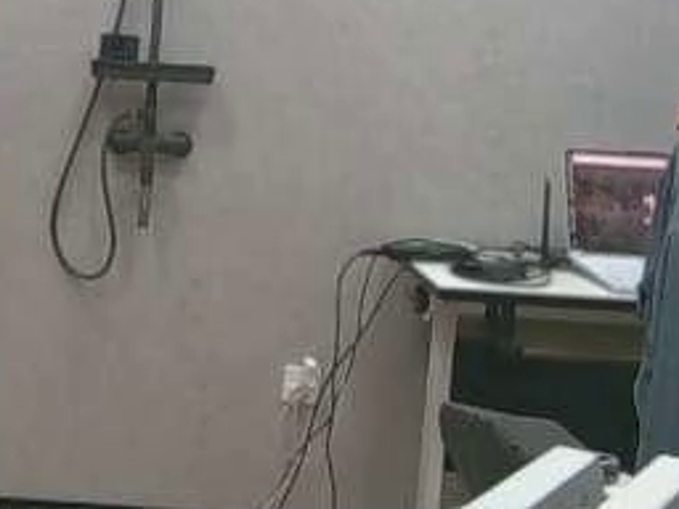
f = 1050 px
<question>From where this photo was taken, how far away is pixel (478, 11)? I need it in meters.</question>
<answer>The depth is 2.5 meters.</answer>
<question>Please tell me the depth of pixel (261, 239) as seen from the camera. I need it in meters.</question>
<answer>2.5 meters or so.</answer>
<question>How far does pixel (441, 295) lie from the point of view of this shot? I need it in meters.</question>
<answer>2.0 meters.</answer>
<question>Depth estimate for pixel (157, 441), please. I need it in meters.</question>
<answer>It's about 2.5 meters away.</answer>
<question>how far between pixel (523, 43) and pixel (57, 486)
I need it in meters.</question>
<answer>Roughly 1.5 meters.</answer>
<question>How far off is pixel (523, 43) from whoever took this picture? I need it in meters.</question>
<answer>It's 2.5 meters away.</answer>
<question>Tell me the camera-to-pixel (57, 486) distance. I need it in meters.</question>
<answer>Looks like 2.5 meters.</answer>
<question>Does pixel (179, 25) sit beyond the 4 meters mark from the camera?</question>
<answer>no</answer>
